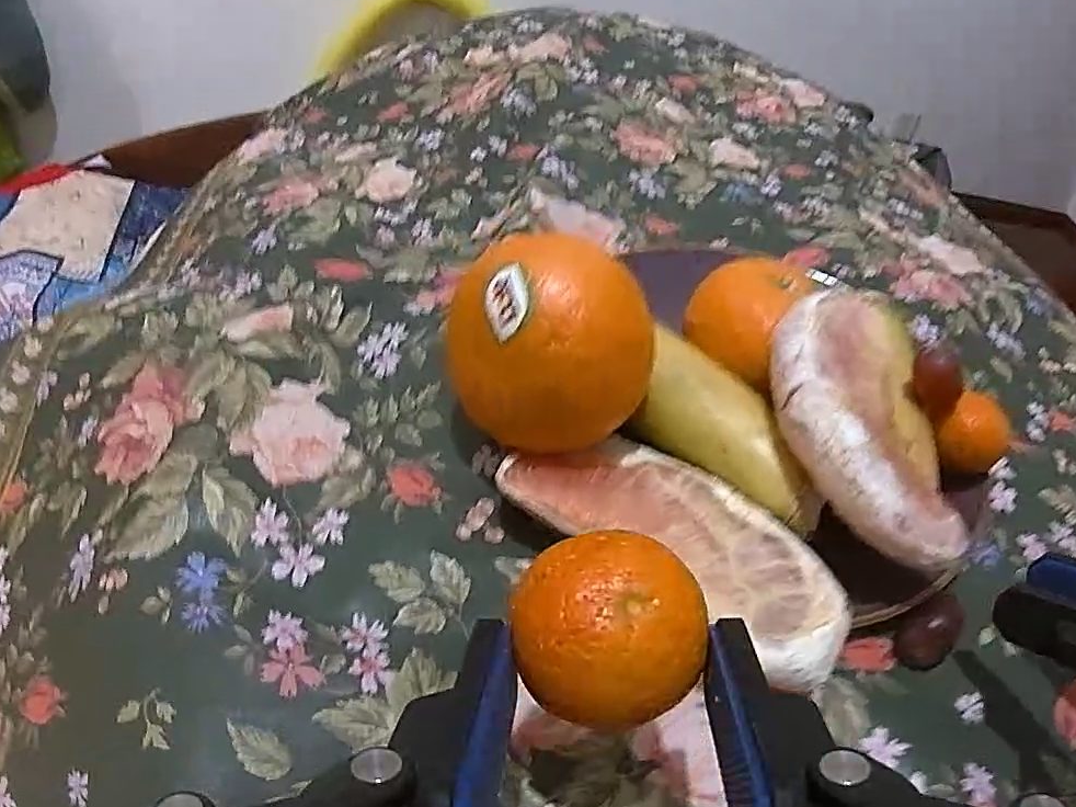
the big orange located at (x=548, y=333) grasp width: 62mm
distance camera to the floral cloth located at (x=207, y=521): 181mm
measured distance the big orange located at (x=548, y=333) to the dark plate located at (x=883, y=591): 130mm
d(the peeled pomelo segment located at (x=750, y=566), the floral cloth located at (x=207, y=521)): 163mm
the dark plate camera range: 201mm
